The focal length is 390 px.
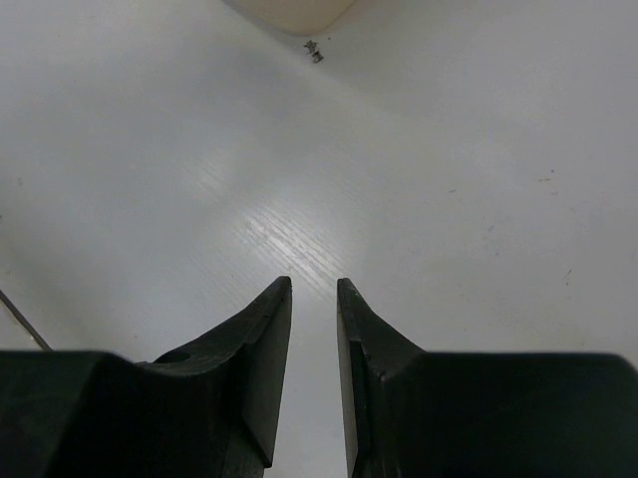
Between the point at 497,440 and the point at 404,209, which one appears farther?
the point at 404,209

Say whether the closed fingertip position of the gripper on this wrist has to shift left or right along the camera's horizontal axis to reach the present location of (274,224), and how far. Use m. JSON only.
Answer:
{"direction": "left", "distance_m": 0.043}

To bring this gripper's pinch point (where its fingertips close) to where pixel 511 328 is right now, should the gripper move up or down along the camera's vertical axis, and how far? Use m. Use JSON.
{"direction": "down", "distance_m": 0.055}

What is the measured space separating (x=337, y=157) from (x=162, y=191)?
0.569 feet

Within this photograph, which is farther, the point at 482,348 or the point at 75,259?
the point at 75,259

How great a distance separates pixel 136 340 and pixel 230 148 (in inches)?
7.78

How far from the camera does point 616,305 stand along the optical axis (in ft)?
1.008

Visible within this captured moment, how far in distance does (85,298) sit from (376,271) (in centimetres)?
27.0

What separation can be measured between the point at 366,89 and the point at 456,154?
110 millimetres

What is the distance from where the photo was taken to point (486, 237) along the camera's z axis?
33.4cm

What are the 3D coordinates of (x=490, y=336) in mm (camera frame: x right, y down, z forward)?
(131, 80, 312)

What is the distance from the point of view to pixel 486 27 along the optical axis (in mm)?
390

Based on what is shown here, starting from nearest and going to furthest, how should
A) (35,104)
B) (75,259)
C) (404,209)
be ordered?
(404,209) < (75,259) < (35,104)

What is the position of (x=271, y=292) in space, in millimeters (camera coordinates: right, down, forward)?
(-18, 18, 128)

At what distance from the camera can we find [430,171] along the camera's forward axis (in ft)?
1.167

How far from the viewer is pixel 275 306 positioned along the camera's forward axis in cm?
11.5

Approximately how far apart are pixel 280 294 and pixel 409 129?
0.283 metres

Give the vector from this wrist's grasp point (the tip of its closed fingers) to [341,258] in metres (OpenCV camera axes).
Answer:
(0.018, 0.000, 0.195)

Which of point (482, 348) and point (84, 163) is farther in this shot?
point (84, 163)

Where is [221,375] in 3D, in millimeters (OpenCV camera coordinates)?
(-17, 23, 64)

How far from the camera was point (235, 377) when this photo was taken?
7.1 cm

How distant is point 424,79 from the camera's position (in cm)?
38.2

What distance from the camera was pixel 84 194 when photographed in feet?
1.283

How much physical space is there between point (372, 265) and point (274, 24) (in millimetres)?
276

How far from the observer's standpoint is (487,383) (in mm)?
32

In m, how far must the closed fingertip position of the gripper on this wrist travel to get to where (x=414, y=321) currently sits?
0.197

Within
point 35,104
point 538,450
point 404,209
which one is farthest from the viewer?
point 35,104
